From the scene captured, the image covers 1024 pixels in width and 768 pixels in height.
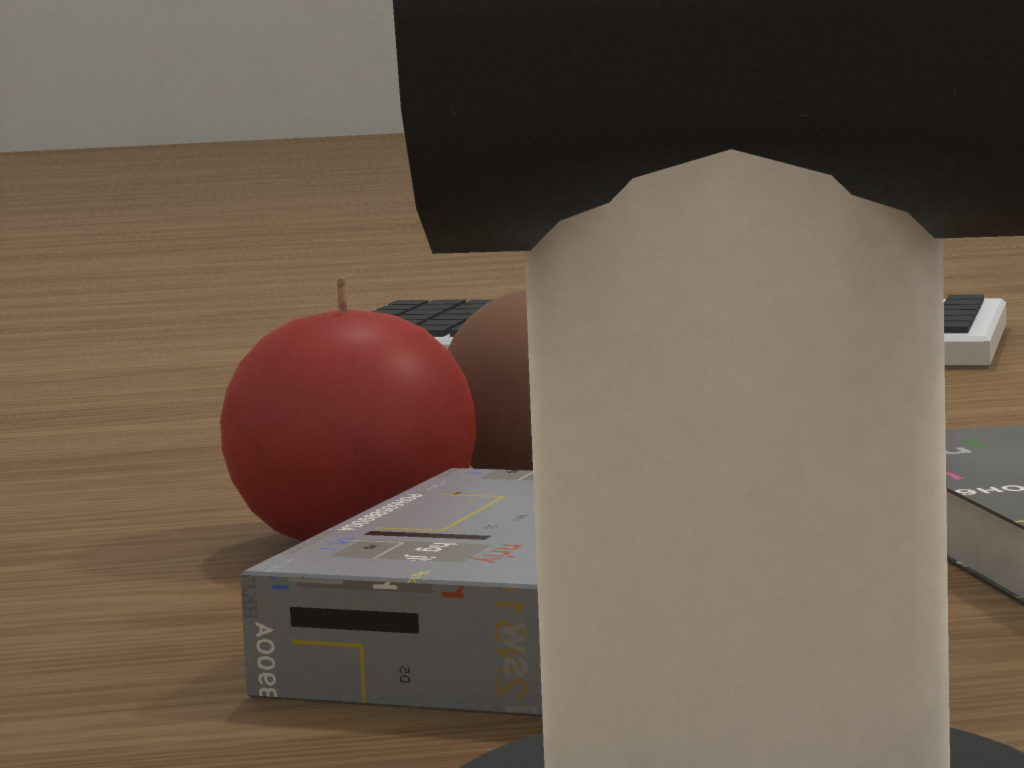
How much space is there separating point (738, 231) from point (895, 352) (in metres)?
0.031

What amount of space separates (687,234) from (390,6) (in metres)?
2.839

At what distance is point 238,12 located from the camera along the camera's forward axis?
311.8 cm

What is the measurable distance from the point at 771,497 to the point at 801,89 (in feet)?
0.190

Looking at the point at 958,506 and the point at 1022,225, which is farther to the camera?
the point at 958,506

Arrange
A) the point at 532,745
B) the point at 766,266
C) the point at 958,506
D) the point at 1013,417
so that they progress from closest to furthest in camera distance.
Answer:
the point at 766,266, the point at 532,745, the point at 958,506, the point at 1013,417

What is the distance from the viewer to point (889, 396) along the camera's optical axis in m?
0.360

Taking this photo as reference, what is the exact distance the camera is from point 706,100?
0.341m

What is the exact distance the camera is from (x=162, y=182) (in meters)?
2.419

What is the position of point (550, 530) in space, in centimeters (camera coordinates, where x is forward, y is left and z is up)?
(37.7, -0.6, -2.2)

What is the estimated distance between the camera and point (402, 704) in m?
0.577

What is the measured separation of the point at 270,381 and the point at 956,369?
1.361 feet

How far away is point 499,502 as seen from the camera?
65.5 cm

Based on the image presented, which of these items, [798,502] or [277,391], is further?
[277,391]

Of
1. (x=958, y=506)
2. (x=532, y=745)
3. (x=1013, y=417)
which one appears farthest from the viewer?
(x=1013, y=417)

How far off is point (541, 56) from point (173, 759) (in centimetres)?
25.2

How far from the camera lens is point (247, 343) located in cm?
122.3

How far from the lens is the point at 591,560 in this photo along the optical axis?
1.205 feet

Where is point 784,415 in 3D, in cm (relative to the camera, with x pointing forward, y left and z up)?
(35.4, -3.8, -0.4)

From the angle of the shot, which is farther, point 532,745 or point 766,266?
point 532,745

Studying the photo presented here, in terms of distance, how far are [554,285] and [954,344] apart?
705mm

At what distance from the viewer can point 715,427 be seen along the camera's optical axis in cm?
35.4

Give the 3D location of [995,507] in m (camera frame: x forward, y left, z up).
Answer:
(0.670, -0.128, -0.033)
